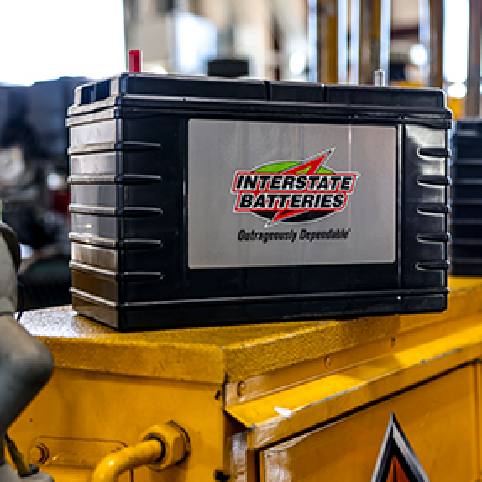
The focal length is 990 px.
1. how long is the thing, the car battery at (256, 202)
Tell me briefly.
About 339 millimeters, I think.
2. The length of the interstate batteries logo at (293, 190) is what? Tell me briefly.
Approximately 109 millimeters.
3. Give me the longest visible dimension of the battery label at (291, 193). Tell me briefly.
I'd guess 188 millimeters.
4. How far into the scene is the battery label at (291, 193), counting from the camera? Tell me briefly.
Close to 903 millimeters.
